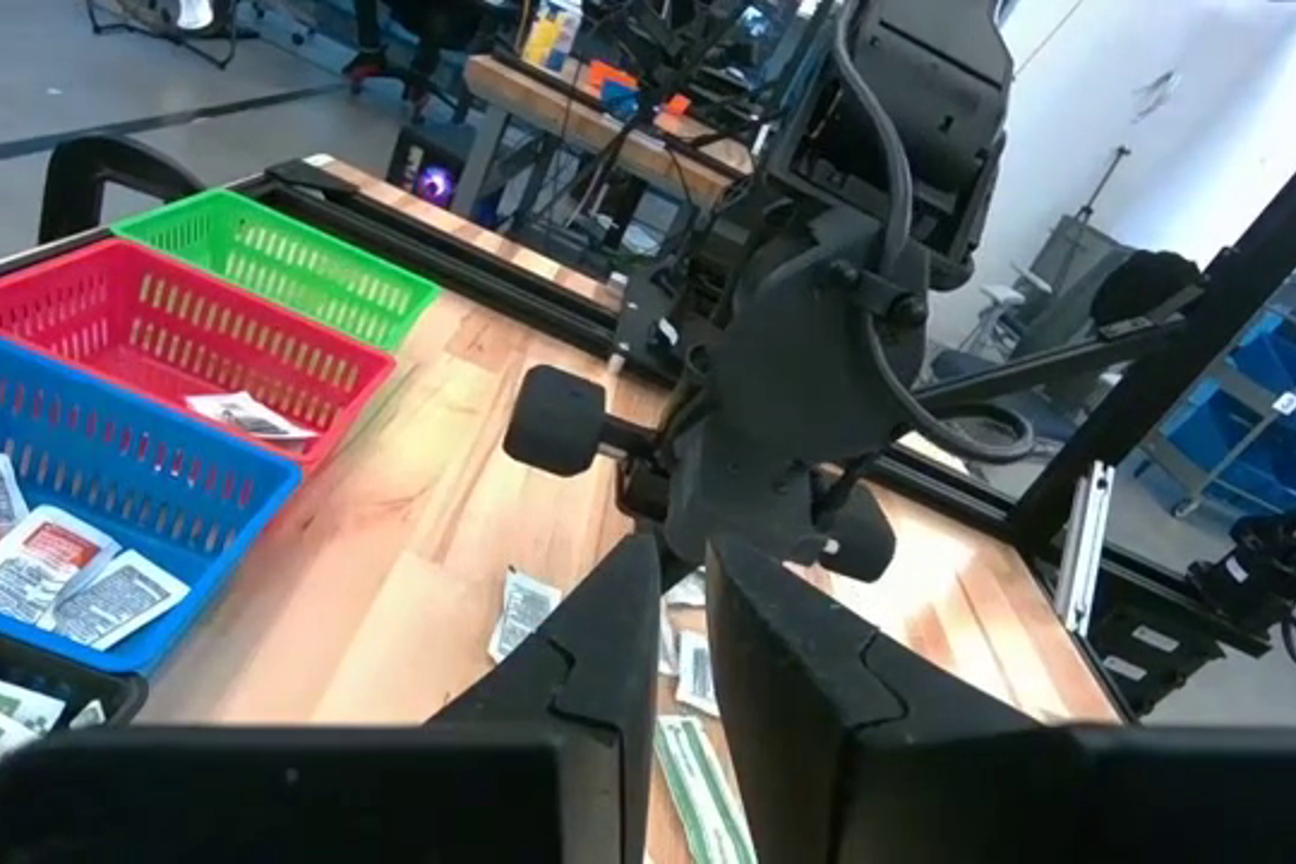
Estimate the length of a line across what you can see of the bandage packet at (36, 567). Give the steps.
Real size ≈ 2.9 cm
Opposite edges: (9, 536), (63, 597)
Size in the image = √((63 - 9)² + (597 - 536)²) = 81 px
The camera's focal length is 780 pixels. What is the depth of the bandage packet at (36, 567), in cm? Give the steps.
Depth = focal length · real size / size in the image = 780 · 2.9 / 81 = 27.9 cm
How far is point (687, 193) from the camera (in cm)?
179.3
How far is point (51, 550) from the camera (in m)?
0.28
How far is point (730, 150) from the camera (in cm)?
202.1
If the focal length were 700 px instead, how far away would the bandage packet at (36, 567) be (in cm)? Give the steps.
Depth = focal length · real size / size in the image = 700 · 2.9 / 81 = 25.1 cm
